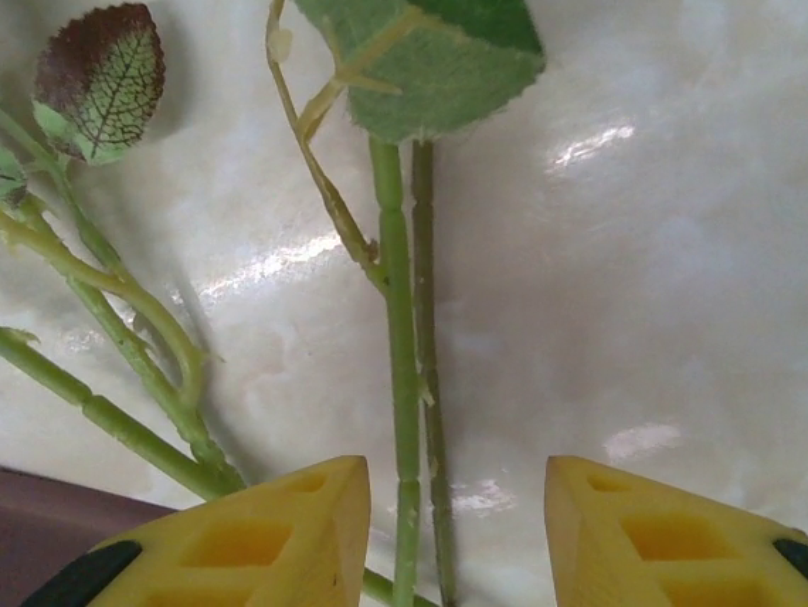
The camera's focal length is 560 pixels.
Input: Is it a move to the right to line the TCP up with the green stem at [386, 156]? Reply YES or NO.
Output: NO
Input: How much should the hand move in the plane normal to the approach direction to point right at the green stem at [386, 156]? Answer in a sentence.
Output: The alignment correction needed for the green stem at [386, 156] in the gripper frame is 0.013 meters to the left and 0.046 meters up.
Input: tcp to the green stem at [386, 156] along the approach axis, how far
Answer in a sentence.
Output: The green stem at [386, 156] lies ahead of the gripper tips, along the gripper axis, by 0.037 meters.
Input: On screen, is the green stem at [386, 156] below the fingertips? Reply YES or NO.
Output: NO.
